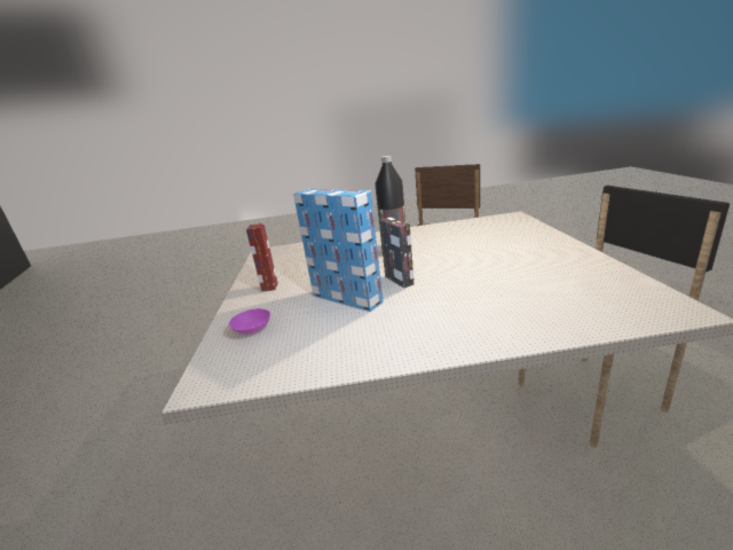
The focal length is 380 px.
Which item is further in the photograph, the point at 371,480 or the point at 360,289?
the point at 371,480

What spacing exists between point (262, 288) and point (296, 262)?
0.217 meters

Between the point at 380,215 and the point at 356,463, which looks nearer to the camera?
the point at 380,215

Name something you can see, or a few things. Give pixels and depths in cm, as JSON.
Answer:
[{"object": "bowl", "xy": [250, 321], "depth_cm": 93.7}, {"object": "box", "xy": [262, 257], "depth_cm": 106.2}]

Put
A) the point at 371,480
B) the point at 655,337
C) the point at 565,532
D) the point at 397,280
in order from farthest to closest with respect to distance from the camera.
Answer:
the point at 371,480, the point at 565,532, the point at 397,280, the point at 655,337

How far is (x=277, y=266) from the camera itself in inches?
50.53

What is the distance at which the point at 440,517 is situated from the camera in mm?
1241

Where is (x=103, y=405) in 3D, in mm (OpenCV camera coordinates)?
(-1373, 679, 1974)

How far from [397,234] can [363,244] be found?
14.1 cm

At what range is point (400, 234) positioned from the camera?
95.7 cm

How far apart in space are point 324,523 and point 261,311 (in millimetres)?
820

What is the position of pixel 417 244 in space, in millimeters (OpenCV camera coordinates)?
(178, -106, 1317)

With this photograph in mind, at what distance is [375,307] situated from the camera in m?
0.933

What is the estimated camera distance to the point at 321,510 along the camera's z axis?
1.310 m

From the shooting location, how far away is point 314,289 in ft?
3.356

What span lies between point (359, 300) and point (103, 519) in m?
1.327

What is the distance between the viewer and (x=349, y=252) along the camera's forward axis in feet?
2.900

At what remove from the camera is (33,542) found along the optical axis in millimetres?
1327
